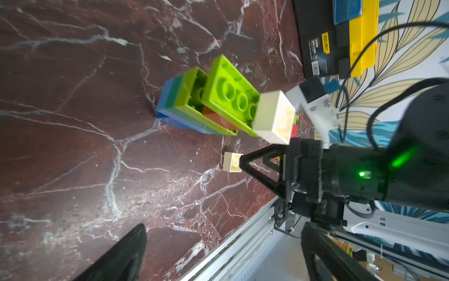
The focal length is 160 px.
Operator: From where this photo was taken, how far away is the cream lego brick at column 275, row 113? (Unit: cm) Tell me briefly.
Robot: About 11.9 cm from the camera.
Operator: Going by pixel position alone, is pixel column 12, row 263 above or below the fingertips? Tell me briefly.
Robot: Pixel column 12, row 263 appears below the fingertips in the photo.
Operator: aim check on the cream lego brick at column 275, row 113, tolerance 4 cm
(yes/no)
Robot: no
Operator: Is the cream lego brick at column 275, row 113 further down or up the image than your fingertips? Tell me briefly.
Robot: The cream lego brick at column 275, row 113 is further up in the image.
